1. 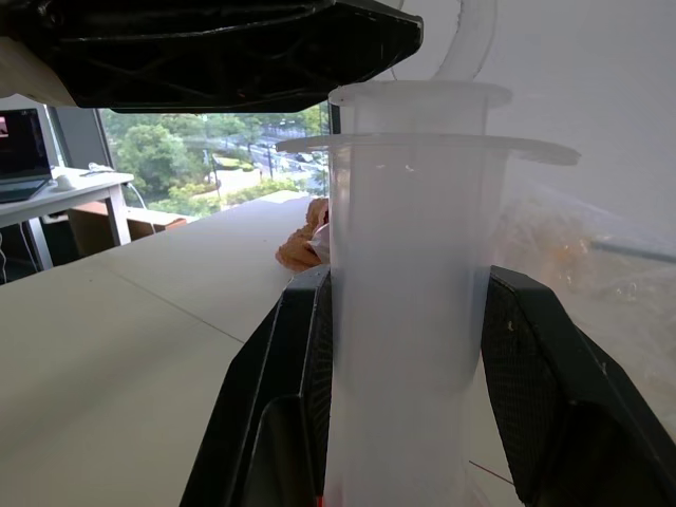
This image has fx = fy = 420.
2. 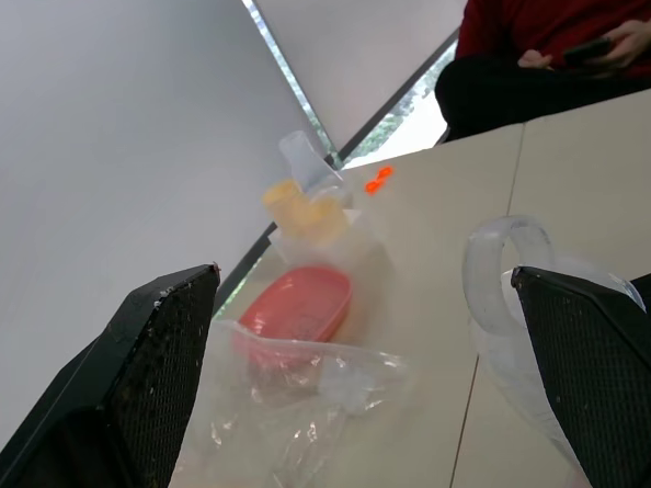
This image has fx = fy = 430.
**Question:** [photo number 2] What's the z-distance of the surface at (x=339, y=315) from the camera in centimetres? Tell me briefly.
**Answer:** Roughly 45.0 cm.

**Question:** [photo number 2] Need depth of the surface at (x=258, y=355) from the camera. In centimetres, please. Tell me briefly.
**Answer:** Roughly 40.7 cm.

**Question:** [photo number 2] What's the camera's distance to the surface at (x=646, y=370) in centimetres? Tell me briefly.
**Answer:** Around 6.2 cm.

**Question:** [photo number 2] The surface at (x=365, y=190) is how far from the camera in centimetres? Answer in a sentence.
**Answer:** The camera is 69.0 cm from the surface at (x=365, y=190).

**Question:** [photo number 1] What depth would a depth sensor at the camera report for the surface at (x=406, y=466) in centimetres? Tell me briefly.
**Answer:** Estimated at 9.6 cm.

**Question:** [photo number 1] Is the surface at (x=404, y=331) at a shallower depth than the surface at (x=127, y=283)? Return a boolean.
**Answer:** True

